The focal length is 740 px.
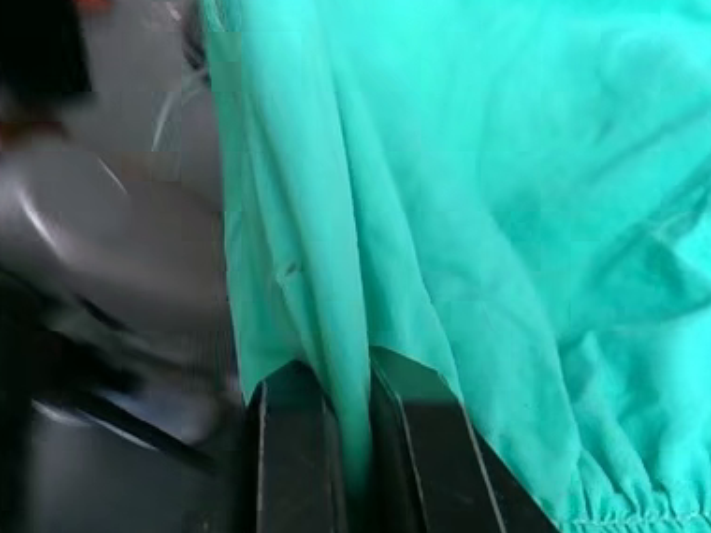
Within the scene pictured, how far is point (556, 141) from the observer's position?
0.15 metres

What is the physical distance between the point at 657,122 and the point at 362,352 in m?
0.09

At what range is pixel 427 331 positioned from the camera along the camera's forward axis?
0.10 m

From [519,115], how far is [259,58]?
74 millimetres

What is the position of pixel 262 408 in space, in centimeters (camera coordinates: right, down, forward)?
(-0.9, 1.4, 7.3)

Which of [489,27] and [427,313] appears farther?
[489,27]

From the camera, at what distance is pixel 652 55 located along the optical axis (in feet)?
0.51

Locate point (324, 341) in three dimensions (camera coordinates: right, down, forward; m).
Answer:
(-0.004, 0.008, 0.081)

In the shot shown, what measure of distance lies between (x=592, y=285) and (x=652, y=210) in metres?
0.02

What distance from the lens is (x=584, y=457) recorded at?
11.0 cm

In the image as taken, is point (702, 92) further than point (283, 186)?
Yes

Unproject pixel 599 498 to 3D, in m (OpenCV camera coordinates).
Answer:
(0.035, 0.033, 0.106)

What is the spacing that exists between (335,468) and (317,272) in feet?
0.08

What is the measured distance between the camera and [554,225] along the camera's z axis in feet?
0.45

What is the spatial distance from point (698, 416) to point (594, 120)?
63 mm

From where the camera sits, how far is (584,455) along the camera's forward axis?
0.11m

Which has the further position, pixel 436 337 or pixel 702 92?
pixel 702 92

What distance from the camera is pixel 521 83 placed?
15.4cm

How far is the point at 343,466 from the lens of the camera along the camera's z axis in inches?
2.97

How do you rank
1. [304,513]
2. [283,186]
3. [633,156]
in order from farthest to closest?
[633,156] > [283,186] > [304,513]

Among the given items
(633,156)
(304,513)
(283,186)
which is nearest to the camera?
(304,513)

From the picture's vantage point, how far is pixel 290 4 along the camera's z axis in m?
0.09

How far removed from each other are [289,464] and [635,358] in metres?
0.07
